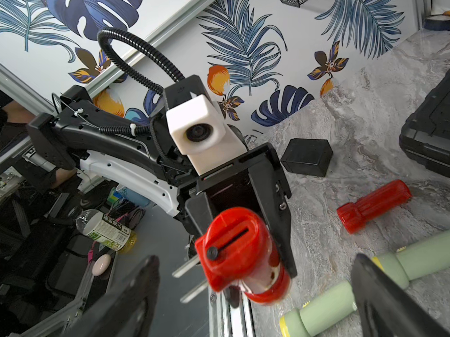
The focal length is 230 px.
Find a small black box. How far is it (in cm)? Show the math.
Location: (307, 153)
Edges: (284, 152), (330, 159)
Apparent span = √((330 - 284)² + (159 - 152)²) = 47 px
True span ≈ 11.1 cm
Depth = focal length · true span / apparent span = 230 · 11.1 / 47 = 54.3 cm
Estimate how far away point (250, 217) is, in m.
0.124
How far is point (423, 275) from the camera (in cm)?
31.2
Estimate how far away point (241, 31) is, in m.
0.645
